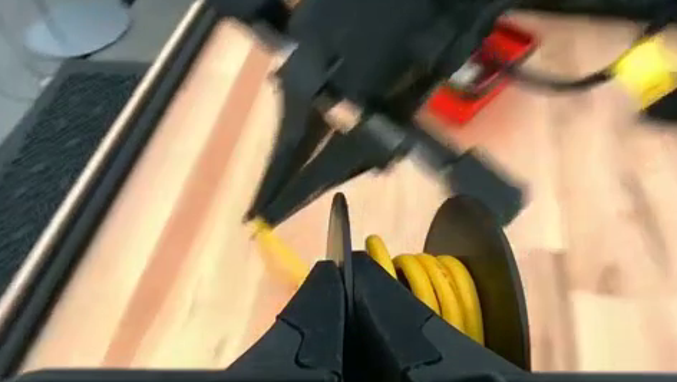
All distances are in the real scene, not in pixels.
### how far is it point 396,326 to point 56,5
91.1 inches

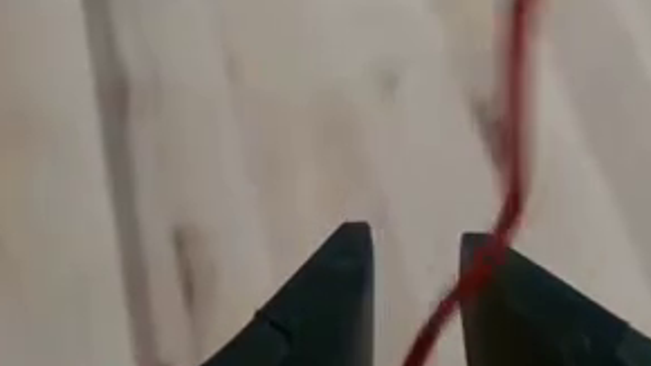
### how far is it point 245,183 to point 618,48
6.7 inches

